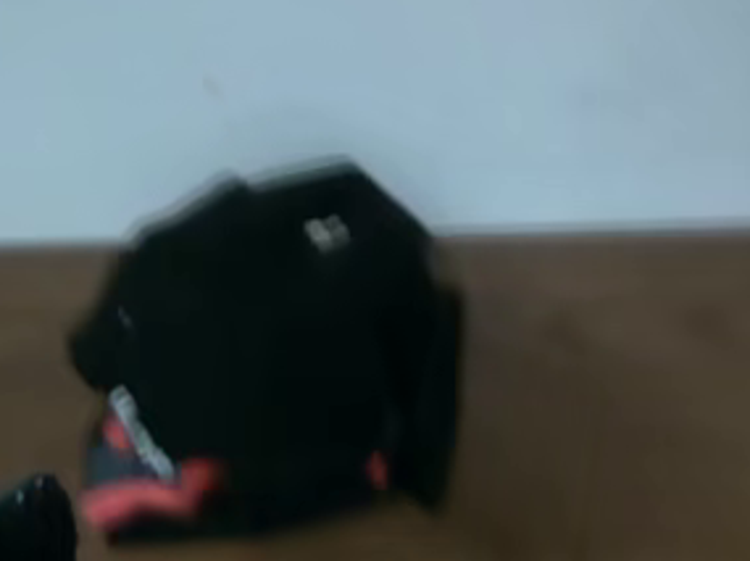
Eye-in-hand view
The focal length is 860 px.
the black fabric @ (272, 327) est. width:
0.264 metres
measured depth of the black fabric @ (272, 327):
0.521 metres
